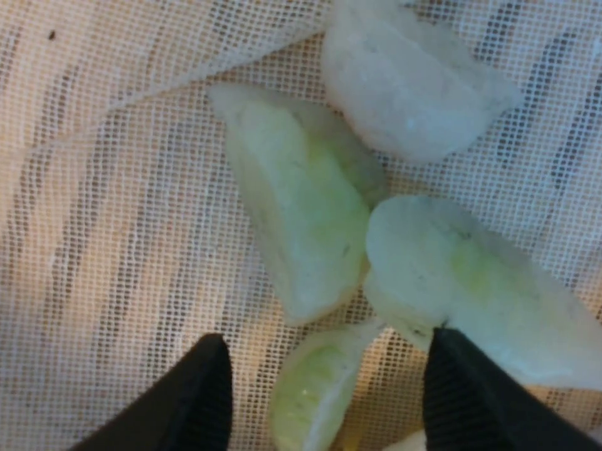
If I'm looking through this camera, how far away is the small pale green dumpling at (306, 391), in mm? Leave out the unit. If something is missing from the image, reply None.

142

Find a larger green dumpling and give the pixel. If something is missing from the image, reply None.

(480, 289)

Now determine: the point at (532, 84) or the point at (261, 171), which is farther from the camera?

point at (532, 84)

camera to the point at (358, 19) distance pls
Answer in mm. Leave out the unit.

109

